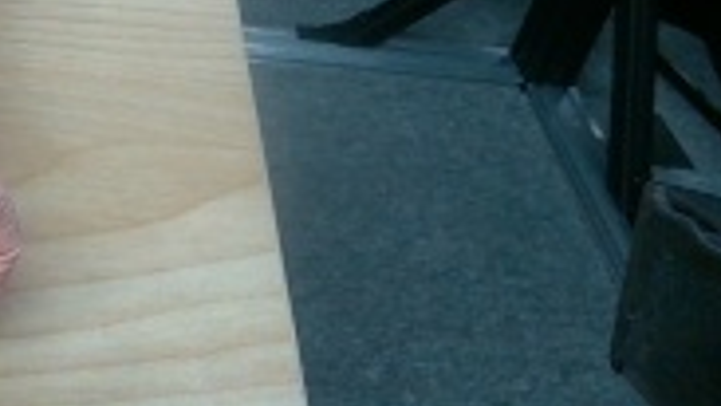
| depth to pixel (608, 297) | 1.099 metres |
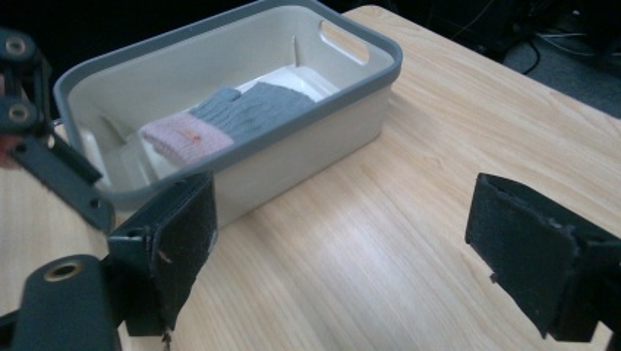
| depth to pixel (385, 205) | 0.278 metres |
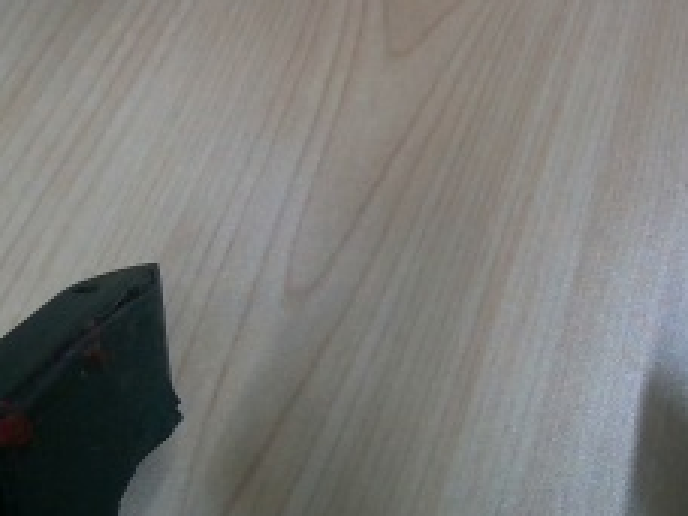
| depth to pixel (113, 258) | 0.130 metres |
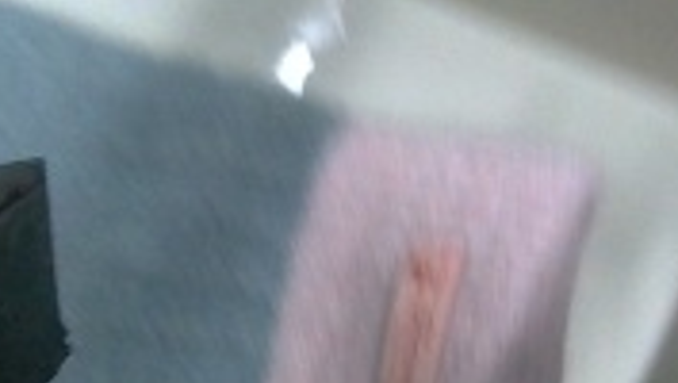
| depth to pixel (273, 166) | 0.163 metres |
